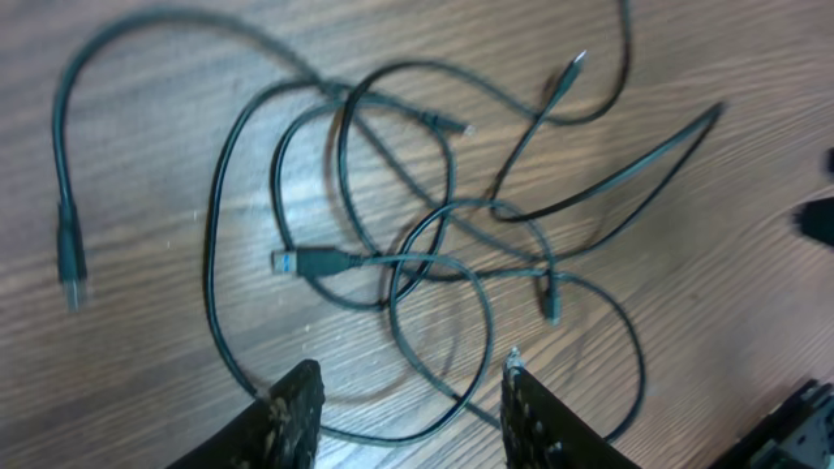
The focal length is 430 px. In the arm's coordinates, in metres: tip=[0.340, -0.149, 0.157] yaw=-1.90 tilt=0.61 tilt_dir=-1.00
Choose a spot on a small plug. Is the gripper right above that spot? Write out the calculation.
Small plug: at (71, 245)
Going straight down, the gripper lands at: (302, 295)
Error right in the image ≈ -0.108 m
Error up in the image ≈ 0.029 m
Image right, in the arm's axes = (cos(yaw), sin(yaw)) = (cos(-1.90), sin(-1.90)) = (-0.323, -0.946)
Image up, in the arm's axes = (-sin(yaw), cos(yaw)) = (0.946, -0.323)
Move = error right × image right + error up × image up = -0.108 × (-0.323, -0.946) + 0.029 × (0.946, -0.323) = (0.062, 0.093) m
New position = tip + move = (0.340, -0.149) + (0.062, 0.093) = (0.402, -0.056) m
Length of the move = √(0.062² + 0.093²) = 0.112 m
Lined up (within 0.02 m)? 0.112 ≥ 0.02, so no
